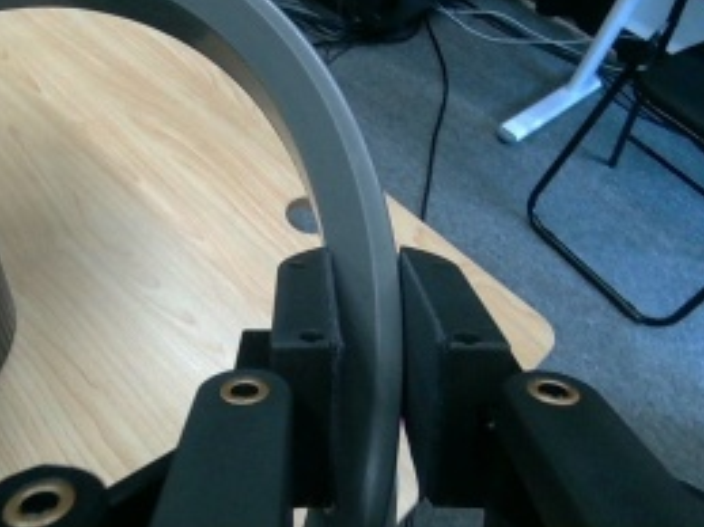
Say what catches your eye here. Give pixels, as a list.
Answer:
- large grey ring (327, 123)

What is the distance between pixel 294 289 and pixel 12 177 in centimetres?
56.6

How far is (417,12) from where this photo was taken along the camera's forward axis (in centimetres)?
190.8

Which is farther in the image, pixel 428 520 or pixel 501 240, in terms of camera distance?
pixel 501 240

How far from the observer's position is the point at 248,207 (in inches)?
22.96

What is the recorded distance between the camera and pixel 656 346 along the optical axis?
137.0cm

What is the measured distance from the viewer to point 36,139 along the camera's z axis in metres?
0.583

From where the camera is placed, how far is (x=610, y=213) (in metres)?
1.618

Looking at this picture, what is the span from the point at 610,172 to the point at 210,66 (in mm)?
1349

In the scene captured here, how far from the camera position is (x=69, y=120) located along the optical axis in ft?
1.994

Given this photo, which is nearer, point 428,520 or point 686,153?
point 428,520

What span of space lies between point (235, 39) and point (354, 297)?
54 mm

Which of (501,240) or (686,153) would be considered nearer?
(501,240)

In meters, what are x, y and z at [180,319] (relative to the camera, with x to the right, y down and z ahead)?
(-0.146, 0.047, 0.492)

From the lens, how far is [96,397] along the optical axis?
1.430 feet

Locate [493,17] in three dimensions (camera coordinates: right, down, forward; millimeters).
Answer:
(493, -869, 2143)

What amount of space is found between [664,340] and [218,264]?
3.927ft

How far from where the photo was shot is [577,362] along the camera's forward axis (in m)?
1.299
